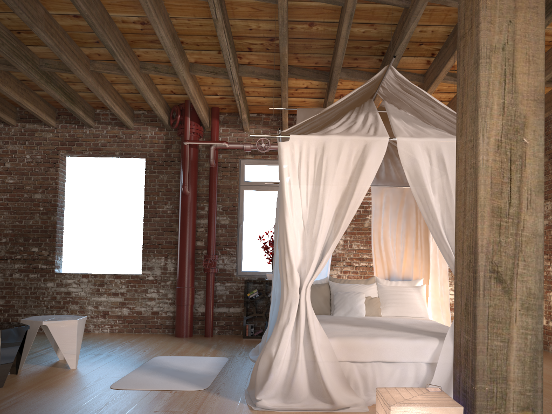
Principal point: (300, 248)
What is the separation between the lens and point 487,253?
6.61ft

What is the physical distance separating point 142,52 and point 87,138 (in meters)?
2.36

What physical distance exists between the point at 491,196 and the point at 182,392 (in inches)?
118

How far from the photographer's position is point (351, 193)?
12.2ft

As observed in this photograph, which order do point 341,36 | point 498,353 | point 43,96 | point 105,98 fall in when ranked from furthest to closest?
point 43,96, point 105,98, point 341,36, point 498,353

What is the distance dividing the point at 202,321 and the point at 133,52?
3.78m

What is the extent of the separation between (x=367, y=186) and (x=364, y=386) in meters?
1.58

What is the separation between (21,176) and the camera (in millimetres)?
7162

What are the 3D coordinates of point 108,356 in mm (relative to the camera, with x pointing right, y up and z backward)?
(-2166, -1226, -5403)

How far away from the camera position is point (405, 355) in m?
3.82

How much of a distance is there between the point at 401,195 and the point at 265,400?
336cm

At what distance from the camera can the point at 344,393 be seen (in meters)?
3.61

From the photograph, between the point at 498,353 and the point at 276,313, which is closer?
the point at 498,353

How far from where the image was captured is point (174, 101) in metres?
6.85

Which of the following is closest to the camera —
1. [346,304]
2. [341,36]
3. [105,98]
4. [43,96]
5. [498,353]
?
[498,353]

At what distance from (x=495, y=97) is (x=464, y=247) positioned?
0.66m

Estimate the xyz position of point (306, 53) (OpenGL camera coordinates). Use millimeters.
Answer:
(67, 2202, -5383)

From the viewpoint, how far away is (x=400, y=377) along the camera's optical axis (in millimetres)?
3765

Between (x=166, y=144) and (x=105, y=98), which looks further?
(x=166, y=144)

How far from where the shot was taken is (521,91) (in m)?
2.04

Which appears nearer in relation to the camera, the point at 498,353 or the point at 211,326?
the point at 498,353

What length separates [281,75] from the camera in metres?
5.35

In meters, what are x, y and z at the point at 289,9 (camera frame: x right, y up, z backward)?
(-0.11, 2.28, -4.54)
